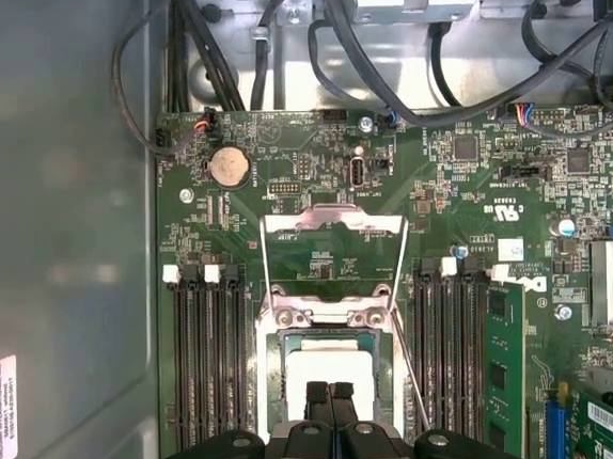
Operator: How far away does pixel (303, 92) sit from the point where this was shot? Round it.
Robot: I'd say 24 centimeters.
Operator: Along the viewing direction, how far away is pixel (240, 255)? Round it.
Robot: The depth is 22 centimeters.
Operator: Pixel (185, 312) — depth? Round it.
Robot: It's 22 centimeters away.
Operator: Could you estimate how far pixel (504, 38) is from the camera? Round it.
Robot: It's 23 centimeters away.
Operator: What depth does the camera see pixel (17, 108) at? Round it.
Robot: Pixel (17, 108) sits about 12 centimeters away.
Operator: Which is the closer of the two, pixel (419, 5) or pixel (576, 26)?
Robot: Pixel (419, 5) is closer.
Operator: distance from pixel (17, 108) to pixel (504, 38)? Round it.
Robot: Roughly 24 centimeters.
